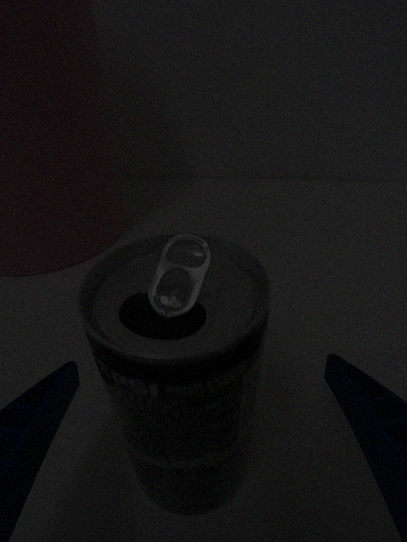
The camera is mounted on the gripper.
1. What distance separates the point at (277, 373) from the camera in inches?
Around 7.2 inches
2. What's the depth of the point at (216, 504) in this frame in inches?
Around 5.1 inches
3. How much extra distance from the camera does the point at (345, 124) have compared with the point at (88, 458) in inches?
Around 8.1 inches
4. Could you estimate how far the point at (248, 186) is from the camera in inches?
Around 15.0 inches
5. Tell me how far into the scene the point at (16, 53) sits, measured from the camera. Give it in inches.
Around 7.2 inches
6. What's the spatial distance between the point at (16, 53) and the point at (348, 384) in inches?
Around 9.2 inches
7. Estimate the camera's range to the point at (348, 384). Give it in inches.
Around 4.7 inches
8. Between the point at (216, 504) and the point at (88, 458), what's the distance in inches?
Around 2.4 inches
